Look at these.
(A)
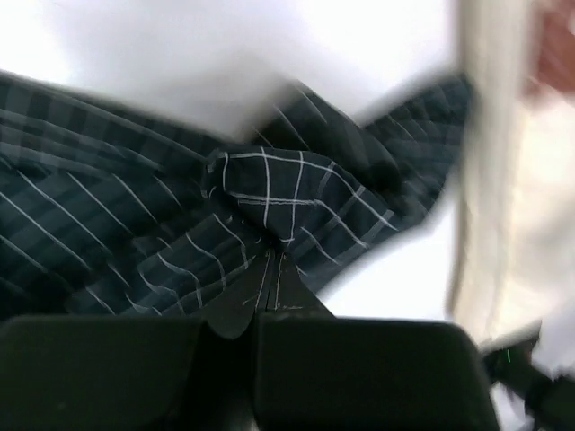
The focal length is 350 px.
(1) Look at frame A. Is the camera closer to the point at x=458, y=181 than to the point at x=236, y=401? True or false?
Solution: False.
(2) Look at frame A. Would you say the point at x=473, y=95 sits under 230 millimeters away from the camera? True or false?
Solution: False.
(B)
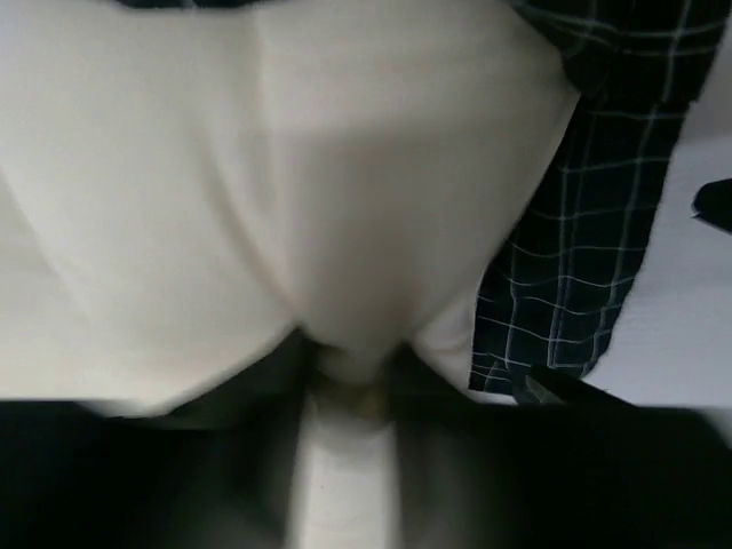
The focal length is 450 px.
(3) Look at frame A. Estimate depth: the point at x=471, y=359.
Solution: 32 millimeters.
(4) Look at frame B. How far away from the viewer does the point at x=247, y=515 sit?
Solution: 77 millimeters.
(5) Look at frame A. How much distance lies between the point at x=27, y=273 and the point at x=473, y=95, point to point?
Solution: 346 millimeters.
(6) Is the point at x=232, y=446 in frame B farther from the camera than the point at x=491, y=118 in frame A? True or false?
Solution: False.
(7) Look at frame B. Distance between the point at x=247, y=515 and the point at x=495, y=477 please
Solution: 54 millimeters.
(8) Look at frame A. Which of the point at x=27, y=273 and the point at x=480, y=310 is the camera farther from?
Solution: The point at x=480, y=310.
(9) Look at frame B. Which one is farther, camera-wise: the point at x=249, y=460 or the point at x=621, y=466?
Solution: The point at x=249, y=460.
